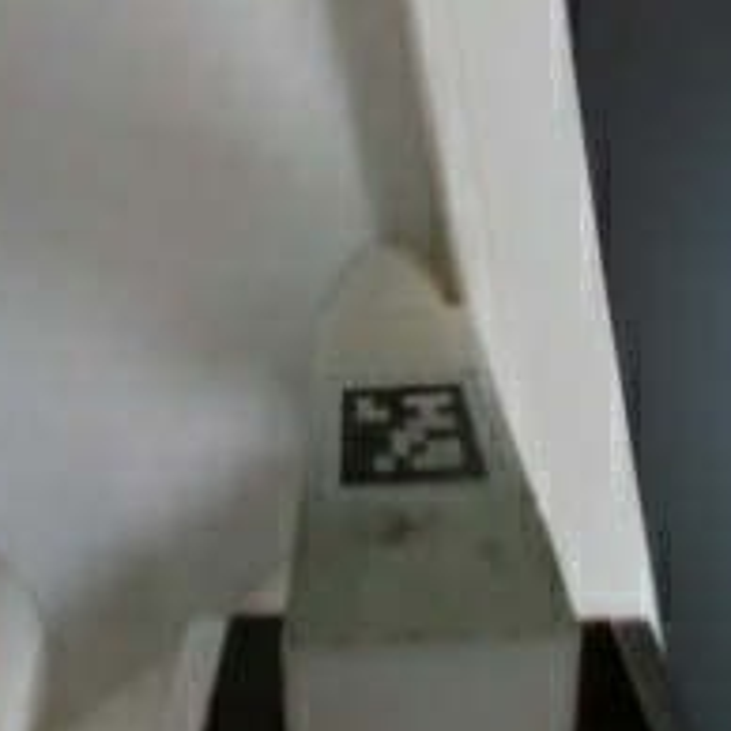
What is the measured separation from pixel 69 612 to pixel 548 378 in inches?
4.53

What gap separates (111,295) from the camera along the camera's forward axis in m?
0.134

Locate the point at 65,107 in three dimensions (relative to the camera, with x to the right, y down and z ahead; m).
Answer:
(-0.064, -0.031, 0.129)

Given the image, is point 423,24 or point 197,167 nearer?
point 423,24

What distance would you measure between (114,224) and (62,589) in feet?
0.170

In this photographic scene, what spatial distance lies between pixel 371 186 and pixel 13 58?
0.078 meters

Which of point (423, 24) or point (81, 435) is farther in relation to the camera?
point (81, 435)

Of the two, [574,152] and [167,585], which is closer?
[574,152]

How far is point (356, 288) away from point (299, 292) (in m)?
0.014

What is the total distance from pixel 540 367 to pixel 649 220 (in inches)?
1.96

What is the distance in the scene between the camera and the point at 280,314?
13.6 cm

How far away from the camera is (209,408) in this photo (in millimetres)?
139

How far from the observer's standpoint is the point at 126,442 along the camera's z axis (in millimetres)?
139

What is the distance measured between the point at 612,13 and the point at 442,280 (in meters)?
0.054

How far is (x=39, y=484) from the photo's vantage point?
140 mm

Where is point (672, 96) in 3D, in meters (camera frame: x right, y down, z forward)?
(0.075, -0.037, 0.144)

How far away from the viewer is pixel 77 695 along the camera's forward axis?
14.8cm

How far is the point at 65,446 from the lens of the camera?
0.454 feet

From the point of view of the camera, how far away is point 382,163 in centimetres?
13.2

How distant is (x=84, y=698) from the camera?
5.85 inches

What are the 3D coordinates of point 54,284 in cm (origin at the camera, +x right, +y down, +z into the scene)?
(-6.9, -1.0, 13.3)
